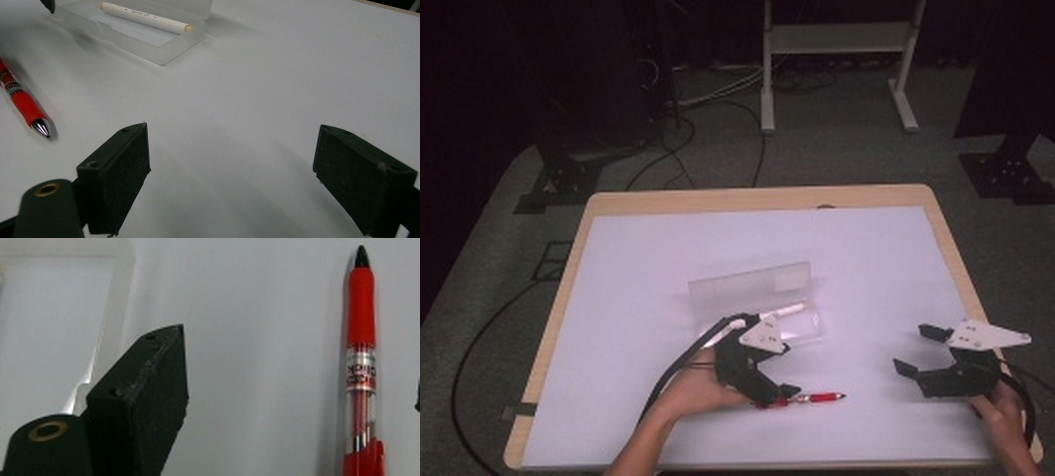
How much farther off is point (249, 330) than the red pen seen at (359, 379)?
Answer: 2.6cm
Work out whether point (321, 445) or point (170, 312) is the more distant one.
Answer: point (170, 312)
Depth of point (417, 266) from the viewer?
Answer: 16.7cm
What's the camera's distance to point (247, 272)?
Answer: 17.6cm
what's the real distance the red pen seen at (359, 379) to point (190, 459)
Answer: 7.0cm
